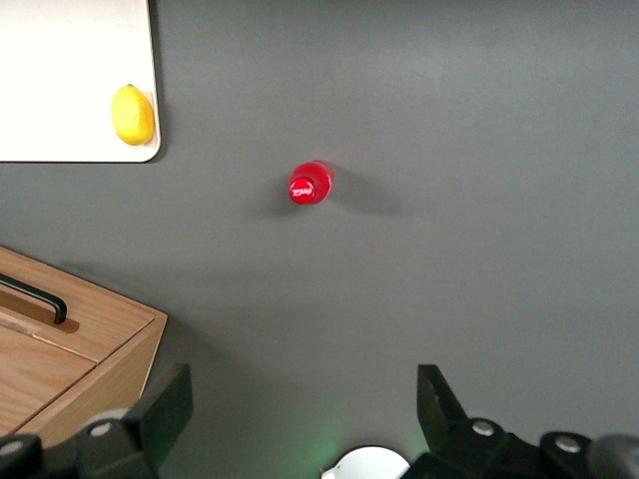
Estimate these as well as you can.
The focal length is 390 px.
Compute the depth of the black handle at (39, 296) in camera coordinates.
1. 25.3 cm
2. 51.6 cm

2.

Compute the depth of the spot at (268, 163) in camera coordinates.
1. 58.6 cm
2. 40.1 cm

1.

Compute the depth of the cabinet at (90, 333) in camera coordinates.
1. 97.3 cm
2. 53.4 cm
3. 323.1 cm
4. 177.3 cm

2.

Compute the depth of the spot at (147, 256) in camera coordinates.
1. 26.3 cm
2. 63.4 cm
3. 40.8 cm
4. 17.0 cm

2.

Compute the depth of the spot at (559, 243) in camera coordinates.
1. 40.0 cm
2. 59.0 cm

2.

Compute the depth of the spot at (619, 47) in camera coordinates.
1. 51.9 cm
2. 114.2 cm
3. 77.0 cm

1.

